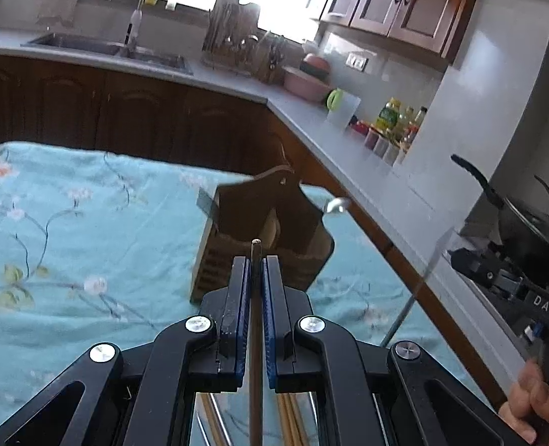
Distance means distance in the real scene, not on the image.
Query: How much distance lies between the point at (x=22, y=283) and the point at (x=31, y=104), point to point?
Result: about 43.4 inches
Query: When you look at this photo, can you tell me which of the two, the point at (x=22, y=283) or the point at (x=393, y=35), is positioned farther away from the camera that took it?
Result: the point at (x=393, y=35)
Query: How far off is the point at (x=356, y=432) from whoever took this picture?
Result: about 1.8 inches
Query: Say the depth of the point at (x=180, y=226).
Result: about 19.3 inches
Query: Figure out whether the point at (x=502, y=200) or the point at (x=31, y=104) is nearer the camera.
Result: the point at (x=502, y=200)
